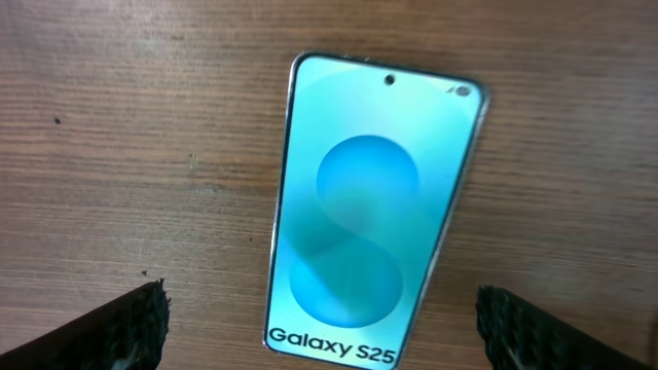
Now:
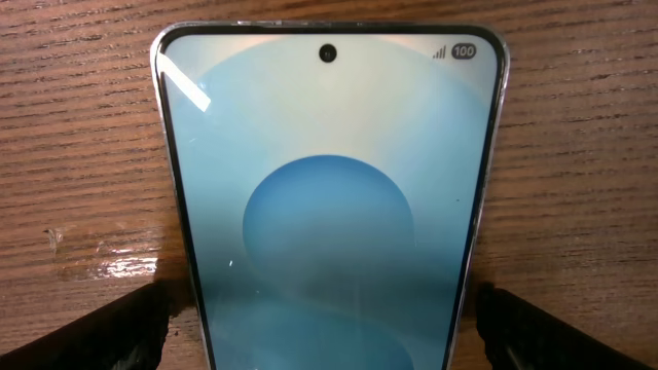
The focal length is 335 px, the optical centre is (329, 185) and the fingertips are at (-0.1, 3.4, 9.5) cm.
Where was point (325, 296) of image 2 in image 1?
[355, 224]
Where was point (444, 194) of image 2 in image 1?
[439, 170]
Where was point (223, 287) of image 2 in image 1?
[295, 210]
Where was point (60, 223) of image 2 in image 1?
[200, 152]
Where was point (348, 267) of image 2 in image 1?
[373, 207]
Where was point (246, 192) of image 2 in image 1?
[324, 151]
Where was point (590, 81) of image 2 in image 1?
[535, 120]
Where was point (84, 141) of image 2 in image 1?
[231, 104]
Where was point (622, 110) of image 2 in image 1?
[553, 140]
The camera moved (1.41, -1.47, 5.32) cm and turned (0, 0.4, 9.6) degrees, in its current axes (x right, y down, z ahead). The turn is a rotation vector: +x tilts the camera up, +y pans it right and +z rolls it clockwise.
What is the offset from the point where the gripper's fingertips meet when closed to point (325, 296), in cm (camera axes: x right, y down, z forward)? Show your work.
Match in image 1: (355, 224)
Lens distortion: small
With the camera's turn undone = (355, 224) rotated by (0, -0.4, -9.6) degrees = (359, 219)
Disparity in y = 219 - 296 = -77 px
Pixels from centre = 219 - 185 = 34 px
Depth = (focal length * move down - pixels from centre * move ahead) / disparity = (335 * (-1.47) - 34 * 5.32) / (-77) = (-492.45 - 180.88) / (-77) = -673.33 / (-77) = 8.7 cm
Right of the camera = (x - centre x) * depth / focal length = (325 - 329) * 8.7 / 335 = -0.1 cm
Down from the camera = (y - centre y) * depth / focal length = (296 - 185) * 8.7 / 335 = 2.9 cm
Offset = (right, down, depth) - fingertips = (-0.1, 2.9, 8.7) - (-0.1, 3.4, 9.5) = (0.0, -0.5, -0.8) cm
Would the fingertips close on that exact spot? yes
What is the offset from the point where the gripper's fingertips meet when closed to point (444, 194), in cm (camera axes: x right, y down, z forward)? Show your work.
Match in image 1: (439, 170)
Lens distortion: small
With the camera's turn undone = (439, 170) rotated by (0, -0.4, -9.6) degrees = (432, 152)
Disparity in y = 152 - 194 = -42 px
Pixels from centre = 152 - 185 = -33 px
Depth = (focal length * move down - pixels from centre * move ahead) / disparity = (335 * (-1.47) - (-33) * 5.32) / (-42) = (-492.45 - (-175.56)) / (-42) = -316.89 / (-42) = 7.5 cm
Right of the camera = (x - centre x) * depth / focal length = (444 - 329) * 7.5 / 335 = 2.6 cm
Down from the camera = (y - centre y) * depth / focal length = (194 - 185) * 7.5 / 335 = 0.2 cm
Offset = (right, down, depth) - fingertips = (2.6, 0.2, 7.5) - (-0.1, 3.4, 9.5) = (2.7, -3.2, -2.0) cm
Would the fingertips close on that exact spot? no
